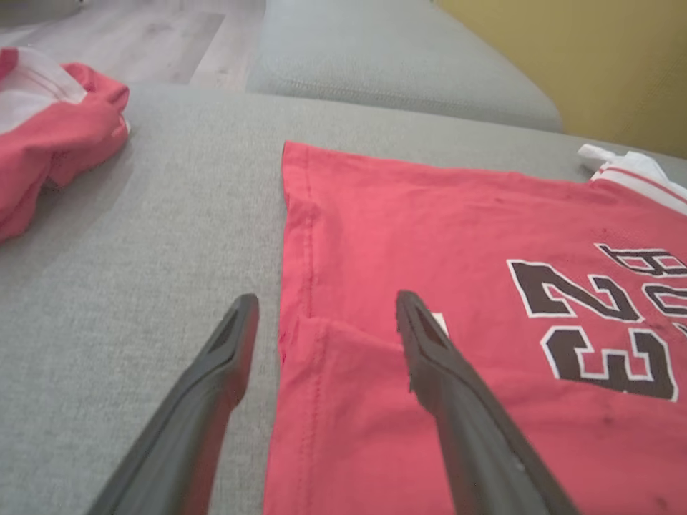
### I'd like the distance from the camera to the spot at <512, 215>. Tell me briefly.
I'd say 10 inches.

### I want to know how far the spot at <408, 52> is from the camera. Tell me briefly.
It's 25 inches away.

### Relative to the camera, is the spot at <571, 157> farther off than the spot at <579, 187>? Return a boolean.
true

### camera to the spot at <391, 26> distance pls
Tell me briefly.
Close to 29 inches.

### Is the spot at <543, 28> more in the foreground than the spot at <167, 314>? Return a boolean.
false

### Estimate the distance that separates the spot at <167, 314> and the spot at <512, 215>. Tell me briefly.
Looks like 9 inches.

